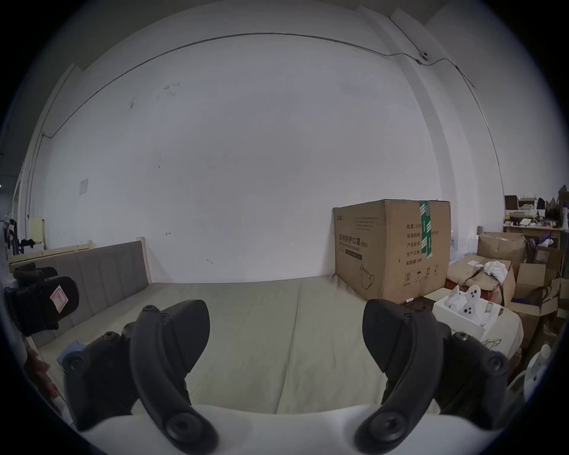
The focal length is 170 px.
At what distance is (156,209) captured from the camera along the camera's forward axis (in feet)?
3.52

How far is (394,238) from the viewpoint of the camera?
2.011ft

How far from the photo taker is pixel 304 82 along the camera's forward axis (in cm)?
114.1

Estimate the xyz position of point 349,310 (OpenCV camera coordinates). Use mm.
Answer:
(295, 377, 667)

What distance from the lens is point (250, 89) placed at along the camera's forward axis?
1106 mm

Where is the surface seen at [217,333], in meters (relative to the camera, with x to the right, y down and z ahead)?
(-0.261, 0.414, 0.542)

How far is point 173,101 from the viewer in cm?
103.8

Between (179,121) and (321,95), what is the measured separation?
125.5 centimetres

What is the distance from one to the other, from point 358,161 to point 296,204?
0.64 m

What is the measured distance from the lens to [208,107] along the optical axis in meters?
1.08

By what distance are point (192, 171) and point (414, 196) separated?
1.96 meters

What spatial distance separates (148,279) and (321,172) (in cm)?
162.7

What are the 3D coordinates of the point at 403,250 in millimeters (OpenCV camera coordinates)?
(524, 100, 618)

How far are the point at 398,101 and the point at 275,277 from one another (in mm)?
2226

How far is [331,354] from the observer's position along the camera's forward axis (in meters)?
0.42

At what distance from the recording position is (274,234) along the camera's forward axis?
1.18 m

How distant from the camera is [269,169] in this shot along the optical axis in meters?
1.15

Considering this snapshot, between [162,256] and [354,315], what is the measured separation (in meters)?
1.35

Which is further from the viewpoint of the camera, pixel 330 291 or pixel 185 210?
pixel 185 210

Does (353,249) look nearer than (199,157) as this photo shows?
Yes
